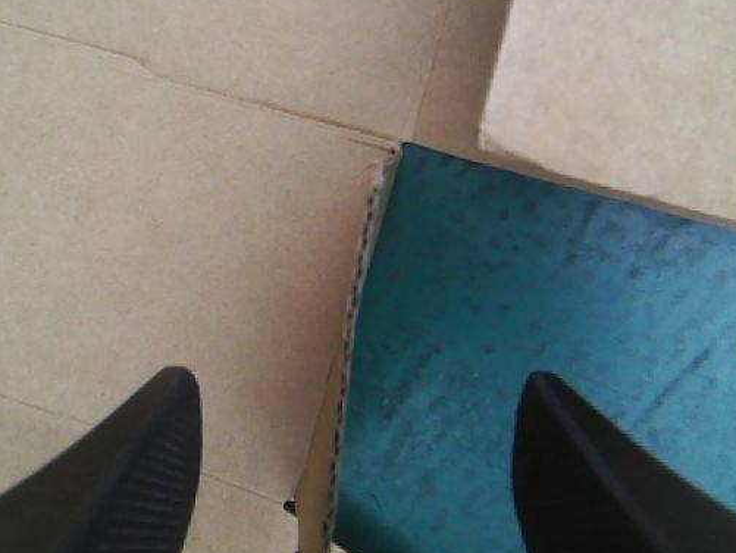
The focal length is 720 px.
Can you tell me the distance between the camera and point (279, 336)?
20.0cm

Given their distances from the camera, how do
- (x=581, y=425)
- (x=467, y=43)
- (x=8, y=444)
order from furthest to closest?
(x=8, y=444) > (x=467, y=43) > (x=581, y=425)

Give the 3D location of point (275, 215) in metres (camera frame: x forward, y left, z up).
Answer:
(0.196, 0.025, 0.017)

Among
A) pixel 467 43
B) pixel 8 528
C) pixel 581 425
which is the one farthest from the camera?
pixel 467 43

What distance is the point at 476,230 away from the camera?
0.613 ft

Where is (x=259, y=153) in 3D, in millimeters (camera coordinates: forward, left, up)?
(194, 29, 33)

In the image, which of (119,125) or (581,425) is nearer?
(581,425)

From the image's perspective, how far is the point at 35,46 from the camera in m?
0.201

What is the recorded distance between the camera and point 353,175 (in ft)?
0.626

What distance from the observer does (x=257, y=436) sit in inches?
8.09

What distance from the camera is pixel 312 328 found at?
19.8 centimetres

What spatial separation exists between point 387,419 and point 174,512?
9.7cm

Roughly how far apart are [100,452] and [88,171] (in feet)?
0.435

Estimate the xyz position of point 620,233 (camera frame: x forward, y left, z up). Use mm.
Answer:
(181, -62, 11)

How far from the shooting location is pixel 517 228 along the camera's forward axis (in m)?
0.185

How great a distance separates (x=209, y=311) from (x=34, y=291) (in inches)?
2.12

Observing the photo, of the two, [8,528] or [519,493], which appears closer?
[8,528]

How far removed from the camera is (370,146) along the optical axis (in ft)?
0.619

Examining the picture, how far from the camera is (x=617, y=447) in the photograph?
0.096 m

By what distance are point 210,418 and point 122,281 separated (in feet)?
0.151

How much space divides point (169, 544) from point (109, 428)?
2.3 cm

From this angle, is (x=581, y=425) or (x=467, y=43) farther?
(x=467, y=43)

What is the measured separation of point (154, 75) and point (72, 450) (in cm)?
13.2
